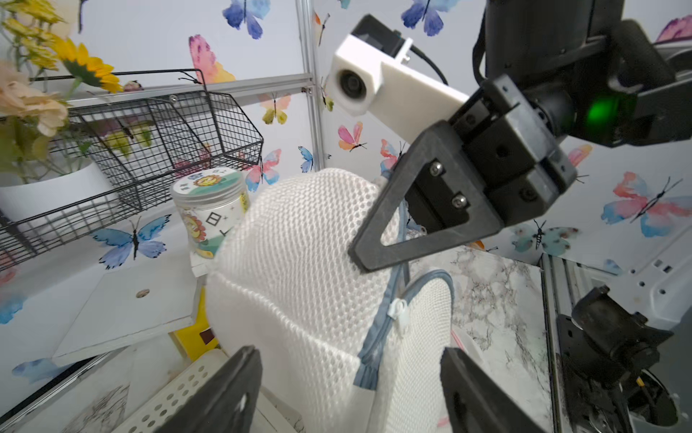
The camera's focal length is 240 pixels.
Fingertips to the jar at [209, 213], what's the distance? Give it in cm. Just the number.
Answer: 25.8
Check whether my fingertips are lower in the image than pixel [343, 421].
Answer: no
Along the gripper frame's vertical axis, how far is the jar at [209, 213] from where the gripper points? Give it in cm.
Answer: 3.4 down
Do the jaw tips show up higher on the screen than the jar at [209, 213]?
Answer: no
